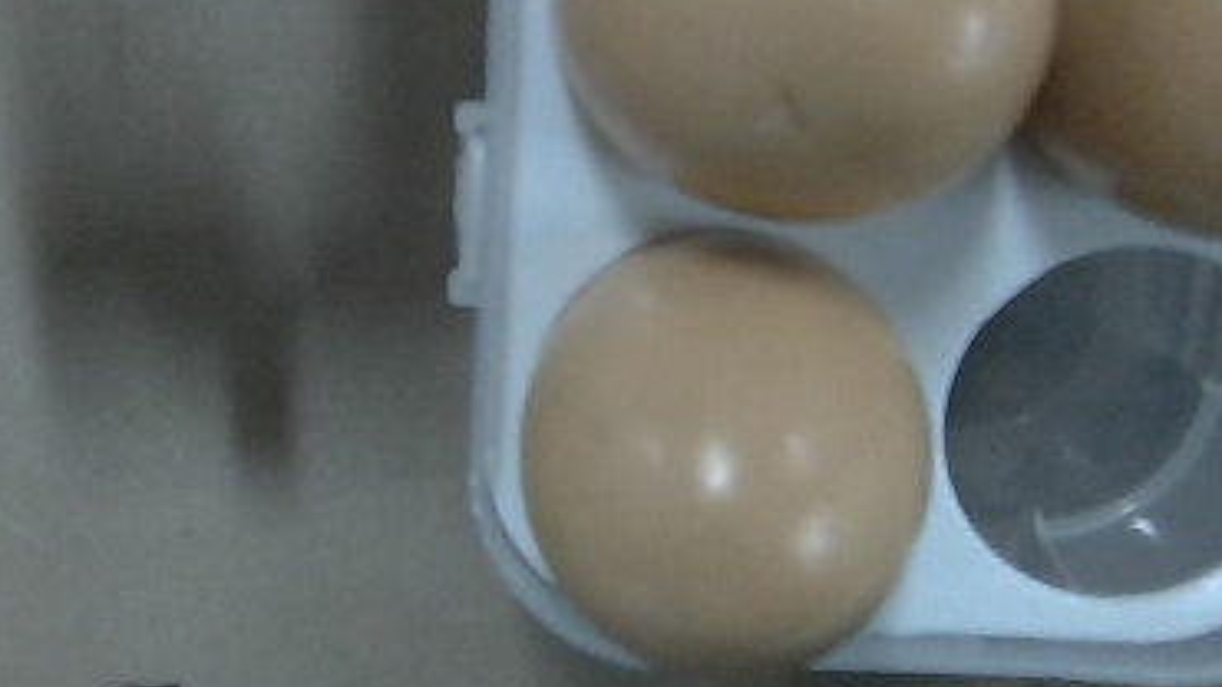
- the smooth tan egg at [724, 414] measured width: 3.8 cm
